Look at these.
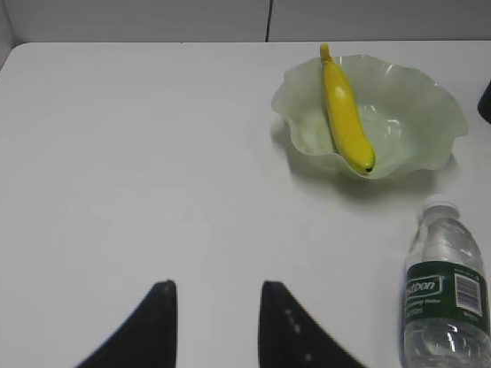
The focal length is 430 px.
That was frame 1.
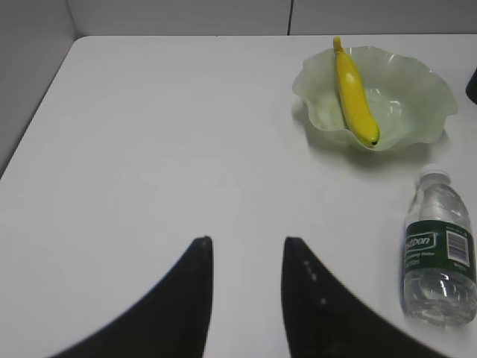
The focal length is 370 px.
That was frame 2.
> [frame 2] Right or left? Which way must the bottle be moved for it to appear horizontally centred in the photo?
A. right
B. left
B.
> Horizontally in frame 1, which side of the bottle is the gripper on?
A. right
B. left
B.
